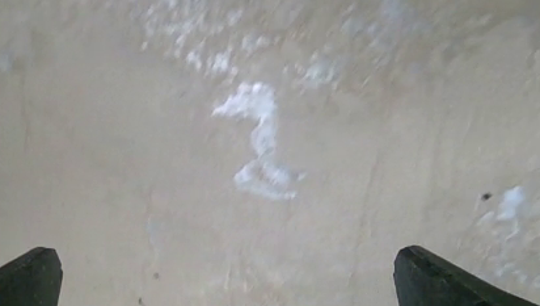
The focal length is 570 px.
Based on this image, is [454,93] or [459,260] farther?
[459,260]

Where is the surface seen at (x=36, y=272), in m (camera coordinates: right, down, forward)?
(-0.055, 0.028, 0.127)

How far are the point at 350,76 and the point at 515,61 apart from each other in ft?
0.216

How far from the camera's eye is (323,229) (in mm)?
282

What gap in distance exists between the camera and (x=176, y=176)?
304 millimetres

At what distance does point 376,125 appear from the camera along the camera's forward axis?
258mm

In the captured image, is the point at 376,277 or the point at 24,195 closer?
the point at 376,277

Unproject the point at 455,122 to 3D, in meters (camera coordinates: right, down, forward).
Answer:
(0.078, -0.012, 0.246)

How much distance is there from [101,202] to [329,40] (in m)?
0.164

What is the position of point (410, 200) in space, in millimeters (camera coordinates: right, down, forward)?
(64, 22, 262)

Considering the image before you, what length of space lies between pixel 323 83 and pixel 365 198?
0.189ft

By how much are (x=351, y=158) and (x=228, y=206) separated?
0.072 meters

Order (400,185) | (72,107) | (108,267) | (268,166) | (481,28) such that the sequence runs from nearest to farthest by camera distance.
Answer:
(481,28) → (400,185) → (268,166) → (72,107) → (108,267)

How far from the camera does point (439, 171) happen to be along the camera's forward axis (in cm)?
25.4

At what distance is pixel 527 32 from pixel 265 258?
0.526 ft

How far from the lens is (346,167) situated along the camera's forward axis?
0.269 meters

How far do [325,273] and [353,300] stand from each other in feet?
0.063

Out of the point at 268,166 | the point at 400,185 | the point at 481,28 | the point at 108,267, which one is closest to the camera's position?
the point at 481,28

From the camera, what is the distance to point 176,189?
1.004 feet

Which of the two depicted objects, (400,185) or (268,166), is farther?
(268,166)

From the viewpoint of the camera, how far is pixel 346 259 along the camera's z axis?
0.928 feet

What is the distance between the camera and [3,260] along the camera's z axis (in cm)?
37.4

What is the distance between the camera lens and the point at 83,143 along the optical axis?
319mm
